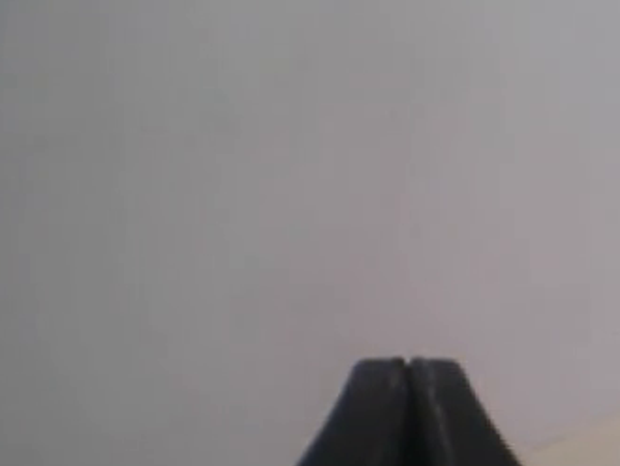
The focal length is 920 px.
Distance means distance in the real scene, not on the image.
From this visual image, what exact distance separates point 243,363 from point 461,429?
58.7 centimetres

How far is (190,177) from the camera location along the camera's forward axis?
1.977ft

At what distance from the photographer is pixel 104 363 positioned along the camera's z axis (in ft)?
2.049

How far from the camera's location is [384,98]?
64.6 cm

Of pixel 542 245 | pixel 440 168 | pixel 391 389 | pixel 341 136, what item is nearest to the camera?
pixel 391 389

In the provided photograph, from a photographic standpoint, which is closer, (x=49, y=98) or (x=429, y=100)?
(x=49, y=98)

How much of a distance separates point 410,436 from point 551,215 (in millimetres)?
694

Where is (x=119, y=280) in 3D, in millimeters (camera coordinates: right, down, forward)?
(-120, 30, 607)

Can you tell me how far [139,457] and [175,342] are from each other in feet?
0.282

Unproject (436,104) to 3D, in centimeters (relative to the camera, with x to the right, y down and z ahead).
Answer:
(9.3, -9.4, 66.8)

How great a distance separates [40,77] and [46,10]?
38 mm

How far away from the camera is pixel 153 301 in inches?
24.57

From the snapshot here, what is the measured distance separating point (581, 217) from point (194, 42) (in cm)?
38.5

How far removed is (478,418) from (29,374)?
54.6 cm

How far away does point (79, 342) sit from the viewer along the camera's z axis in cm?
61.1

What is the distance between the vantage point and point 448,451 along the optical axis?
0.092 meters

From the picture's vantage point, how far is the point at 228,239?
2.074ft

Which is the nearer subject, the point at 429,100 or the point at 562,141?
the point at 429,100

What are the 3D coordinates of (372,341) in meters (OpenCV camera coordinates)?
(0.049, 0.084, 0.724)

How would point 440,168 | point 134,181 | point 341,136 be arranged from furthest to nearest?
point 440,168
point 341,136
point 134,181

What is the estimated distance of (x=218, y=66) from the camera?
0.582 metres

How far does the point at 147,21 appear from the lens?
0.552m

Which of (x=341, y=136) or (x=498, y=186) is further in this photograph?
(x=498, y=186)
